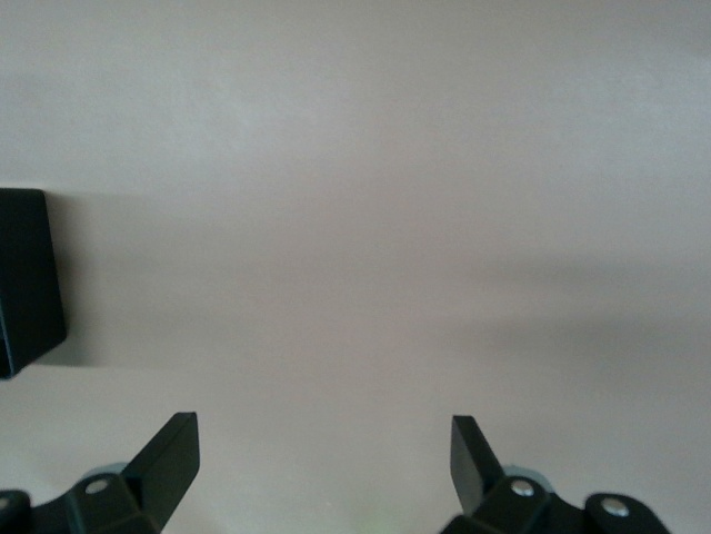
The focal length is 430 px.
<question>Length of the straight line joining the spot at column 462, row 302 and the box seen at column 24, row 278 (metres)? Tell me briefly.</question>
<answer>Roughly 0.561 meters in a straight line.</answer>
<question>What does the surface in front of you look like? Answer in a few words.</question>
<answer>A plain, smooth, pale grey surface</answer>
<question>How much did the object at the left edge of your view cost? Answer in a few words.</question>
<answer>Can't tell from the photo.</answer>
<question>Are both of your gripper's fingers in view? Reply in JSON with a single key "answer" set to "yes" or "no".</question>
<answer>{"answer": "yes"}</answer>
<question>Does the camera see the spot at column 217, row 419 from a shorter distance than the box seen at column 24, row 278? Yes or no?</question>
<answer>No</answer>
